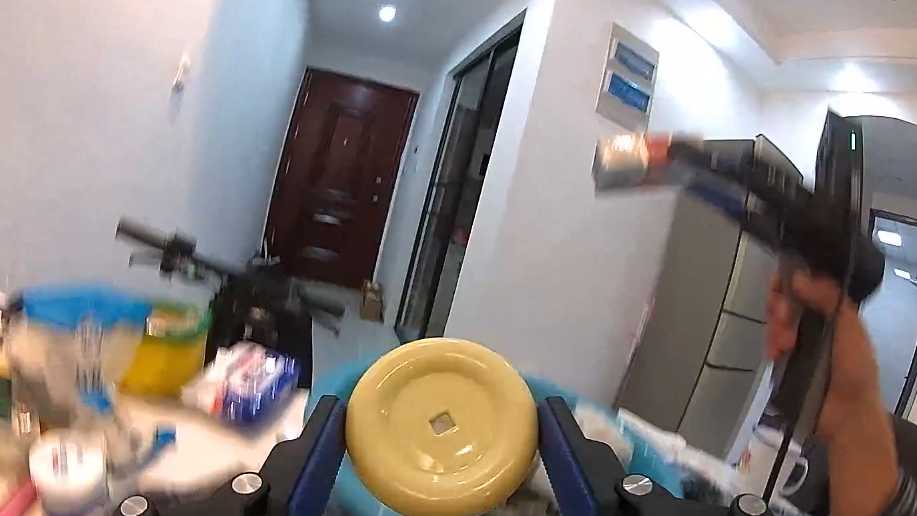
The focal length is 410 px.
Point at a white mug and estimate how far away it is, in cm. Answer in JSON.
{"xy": [755, 462], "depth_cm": 45.3}
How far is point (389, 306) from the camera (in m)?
3.570
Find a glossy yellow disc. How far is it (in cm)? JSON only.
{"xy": [441, 420], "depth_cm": 11.3}
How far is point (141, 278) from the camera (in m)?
1.051
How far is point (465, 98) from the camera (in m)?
2.777
